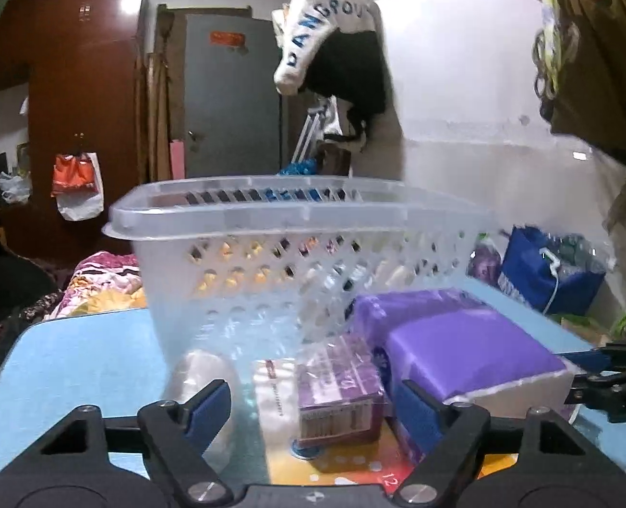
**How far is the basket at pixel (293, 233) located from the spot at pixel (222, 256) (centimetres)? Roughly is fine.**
4 cm.

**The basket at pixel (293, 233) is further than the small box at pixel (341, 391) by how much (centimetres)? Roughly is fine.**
6 cm.

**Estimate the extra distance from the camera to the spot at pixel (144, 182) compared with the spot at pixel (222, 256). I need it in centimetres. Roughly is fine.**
204 cm.

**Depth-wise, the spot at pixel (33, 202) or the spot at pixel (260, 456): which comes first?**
The spot at pixel (260, 456).

